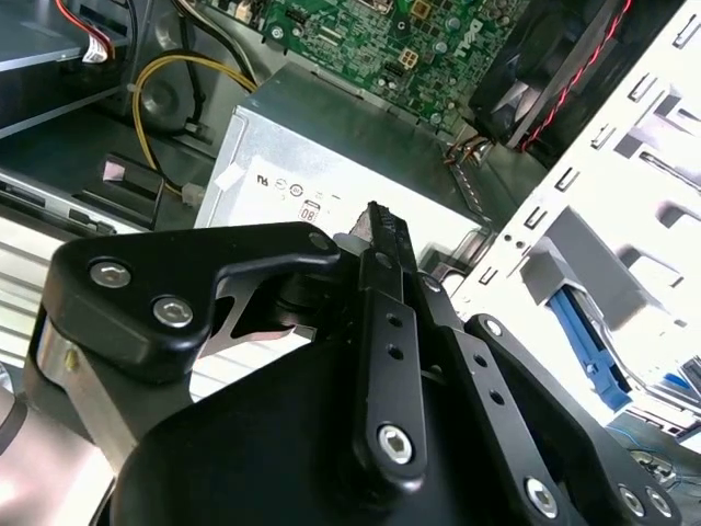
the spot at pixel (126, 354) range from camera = 6.8 cm
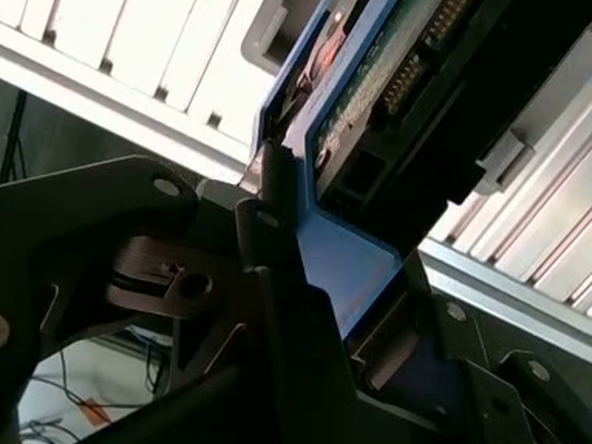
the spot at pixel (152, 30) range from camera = 40.1 cm
